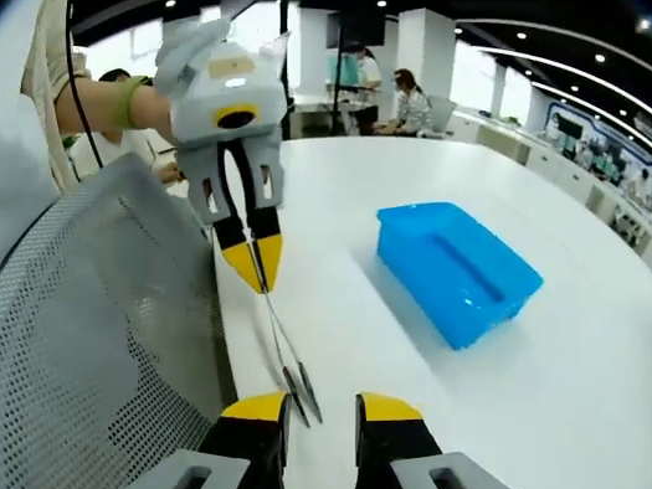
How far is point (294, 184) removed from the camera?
1.546 ft

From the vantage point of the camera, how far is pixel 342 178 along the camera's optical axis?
1.649 feet

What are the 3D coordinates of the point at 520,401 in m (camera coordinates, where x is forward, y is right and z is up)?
(0.150, 0.174, -0.132)

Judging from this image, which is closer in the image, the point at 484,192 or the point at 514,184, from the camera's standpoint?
the point at 484,192

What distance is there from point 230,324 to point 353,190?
1.054 feet

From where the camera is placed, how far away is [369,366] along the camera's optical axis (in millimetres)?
190

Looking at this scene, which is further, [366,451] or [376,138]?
[376,138]

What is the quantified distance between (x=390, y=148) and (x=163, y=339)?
2.432ft

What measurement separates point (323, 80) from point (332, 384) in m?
4.83

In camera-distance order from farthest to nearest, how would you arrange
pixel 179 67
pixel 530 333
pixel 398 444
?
pixel 530 333
pixel 179 67
pixel 398 444

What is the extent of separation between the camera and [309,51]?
3.57 m

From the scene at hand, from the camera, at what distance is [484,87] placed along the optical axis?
4338 millimetres

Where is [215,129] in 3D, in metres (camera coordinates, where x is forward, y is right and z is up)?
(0.144, -0.069, 0.074)

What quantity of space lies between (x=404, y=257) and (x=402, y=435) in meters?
0.20

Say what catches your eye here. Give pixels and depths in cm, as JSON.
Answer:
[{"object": "tweezers", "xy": [286, 345], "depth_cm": 20.4}]

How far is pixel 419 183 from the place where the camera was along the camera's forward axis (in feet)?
1.67

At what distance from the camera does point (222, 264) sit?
283 mm

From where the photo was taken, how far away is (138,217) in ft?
0.70
